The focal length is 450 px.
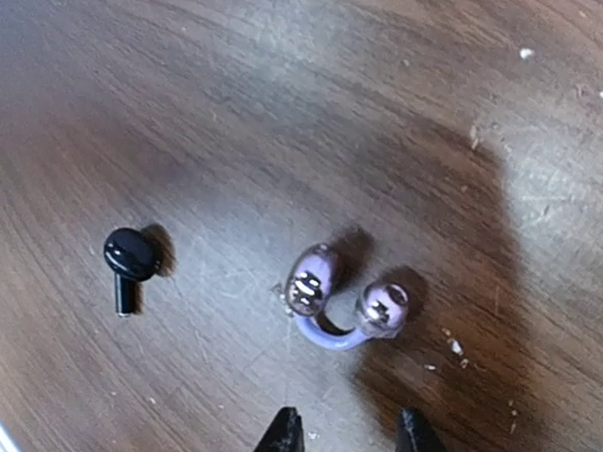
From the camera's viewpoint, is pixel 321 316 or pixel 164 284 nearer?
pixel 321 316

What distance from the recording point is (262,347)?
0.127 meters

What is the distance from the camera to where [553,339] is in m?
0.095

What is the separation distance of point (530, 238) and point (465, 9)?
2.37 inches

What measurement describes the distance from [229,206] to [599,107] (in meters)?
0.104

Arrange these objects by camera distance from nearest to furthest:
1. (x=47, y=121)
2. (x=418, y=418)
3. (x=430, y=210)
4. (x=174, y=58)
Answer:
(x=418, y=418)
(x=430, y=210)
(x=174, y=58)
(x=47, y=121)

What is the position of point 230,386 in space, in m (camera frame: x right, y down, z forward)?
(-0.023, 0.050, 0.133)

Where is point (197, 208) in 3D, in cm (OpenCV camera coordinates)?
(-3.2, -0.5, 13.3)

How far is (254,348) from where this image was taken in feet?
0.421

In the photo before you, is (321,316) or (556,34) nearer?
(556,34)

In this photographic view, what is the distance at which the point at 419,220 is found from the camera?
0.107 m

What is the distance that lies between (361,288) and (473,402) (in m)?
0.043

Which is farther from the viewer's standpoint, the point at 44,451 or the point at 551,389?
the point at 44,451

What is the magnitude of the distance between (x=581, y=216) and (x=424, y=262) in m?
0.041

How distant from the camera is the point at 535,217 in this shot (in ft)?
0.315

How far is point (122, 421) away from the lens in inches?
6.10

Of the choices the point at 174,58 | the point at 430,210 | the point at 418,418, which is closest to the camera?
the point at 418,418

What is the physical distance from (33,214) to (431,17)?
172 mm

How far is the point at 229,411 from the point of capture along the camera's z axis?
13.4 centimetres

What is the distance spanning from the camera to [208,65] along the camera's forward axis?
0.427ft

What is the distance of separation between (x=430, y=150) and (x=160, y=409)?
0.124 m

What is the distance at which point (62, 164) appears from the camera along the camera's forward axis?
0.526ft

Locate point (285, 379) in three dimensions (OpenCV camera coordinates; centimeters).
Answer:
(-0.5, 4.4, 12.5)
